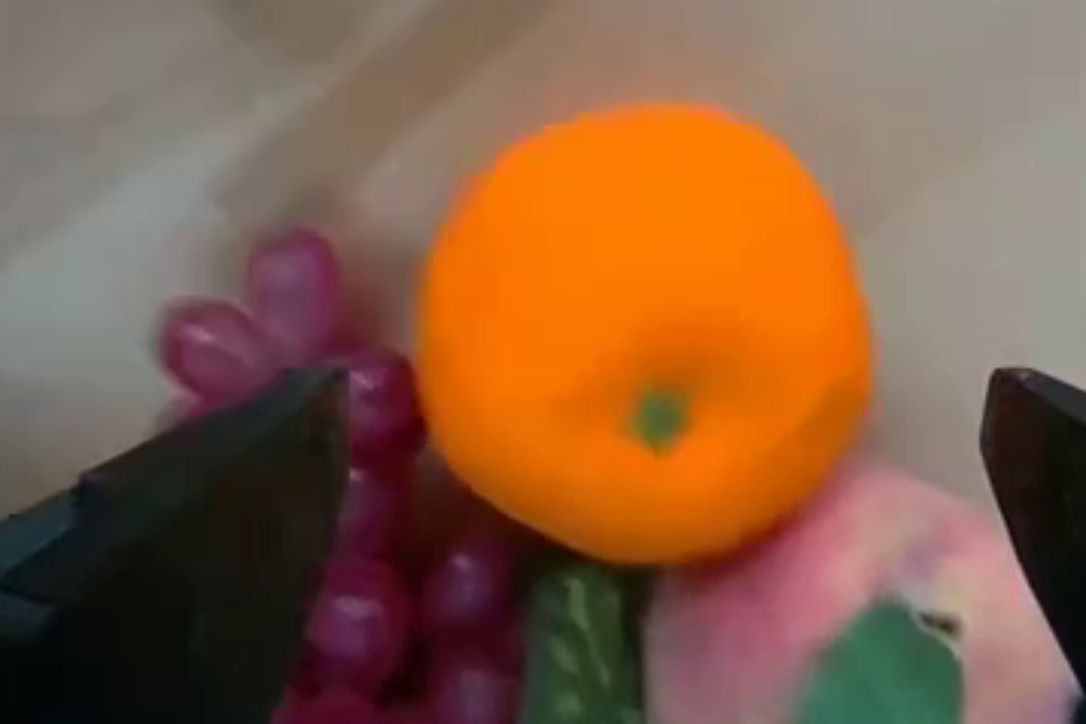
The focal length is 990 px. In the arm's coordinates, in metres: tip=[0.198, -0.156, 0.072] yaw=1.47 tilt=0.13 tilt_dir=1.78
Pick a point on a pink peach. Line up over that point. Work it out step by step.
Pink peach: at (841, 676)
Where the gripper would land: (630, 277)
Error right in the picture ≈ 0.033 m
Error up in the picture ≈ -0.068 m
Picture right, in the arm's axes = (cos(yaw), sin(yaw)) = (cos(1.47), sin(1.47)) = (0.101, 0.995)
Picture up, in the arm's axes = (-sin(yaw), cos(yaw)) = (-0.995, 0.101)
Move = error right × picture right + error up × picture up = 0.033 × (0.101, 0.995) + (-0.068) × (-0.995, 0.101) = (0.071, 0.026) m
New position = tip + move = (0.198, -0.156) + (0.071, 0.026) = (0.269, -0.130) m
Distance to move = √(0.071² + 0.026²) = 0.076 m
Lined up to begin with (within 0.02 m)? 0.076 ≥ 0.02, so no
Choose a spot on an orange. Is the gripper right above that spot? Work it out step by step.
Orange: at (643, 323)
Where the gripper would land: (630, 277)
Error right in the picture ≈ 0.002 m
Error up in the picture ≈ -0.007 m
Picture right, in the arm's axes = (cos(yaw), sin(yaw)) = (cos(1.47), sin(1.47)) = (0.101, 0.995)
Picture up, in the arm's axes = (-sin(yaw), cos(yaw)) = (-0.995, 0.101)
Move = error right × picture right + error up × picture up = 0.002 × (0.101, 0.995) + (-0.007) × (-0.995, 0.101) = (0.007, 0.001) m
New position = tip + move = (0.198, -0.156) + (0.007, 0.001) = (0.205, -0.155) m
Distance to move = √(0.007² + 0.001²) = 0.007 m
Lined up (within 0.02 m)? 0.007 < 0.02, so yes
